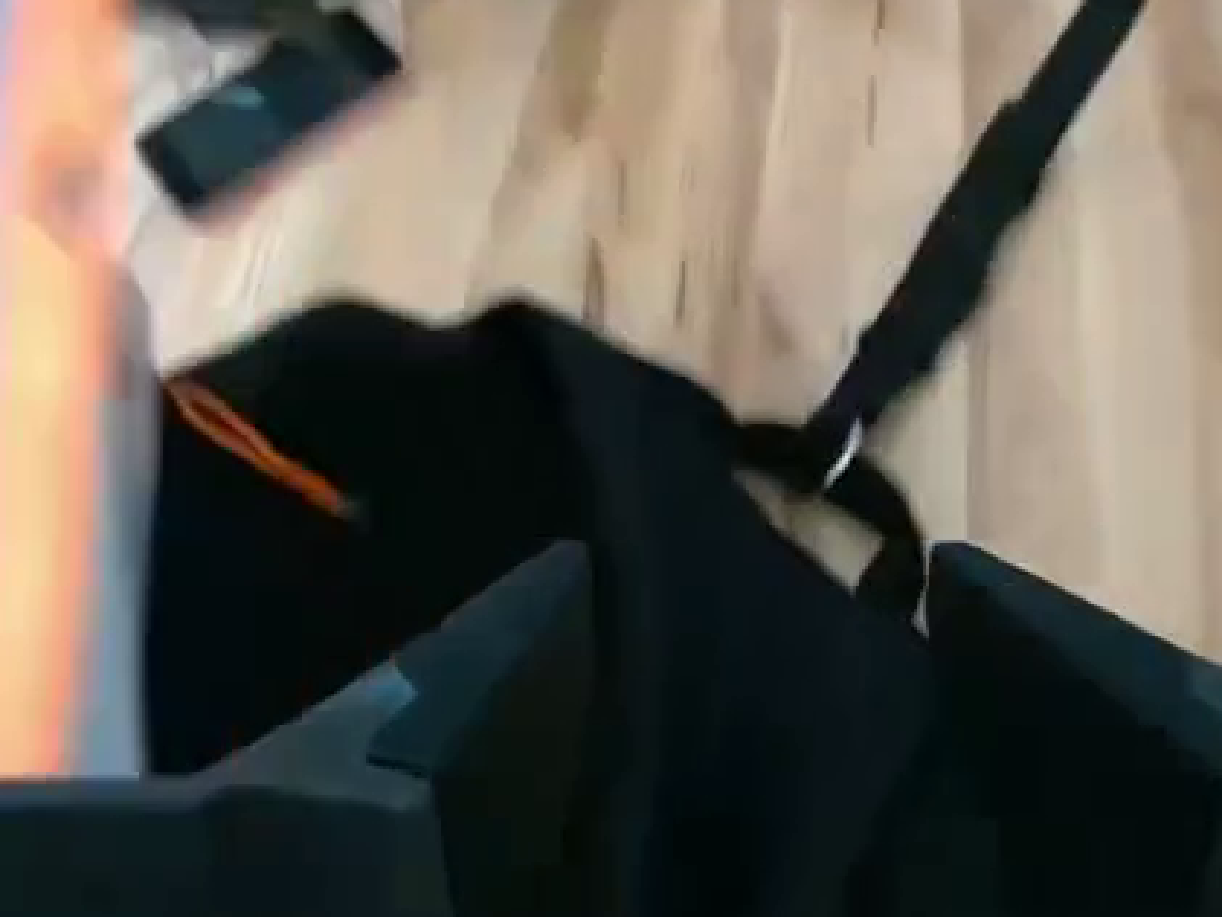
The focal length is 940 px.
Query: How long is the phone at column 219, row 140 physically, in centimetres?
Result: 14.5
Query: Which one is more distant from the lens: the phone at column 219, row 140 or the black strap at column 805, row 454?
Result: phone
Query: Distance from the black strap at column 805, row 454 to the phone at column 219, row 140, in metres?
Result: 0.381
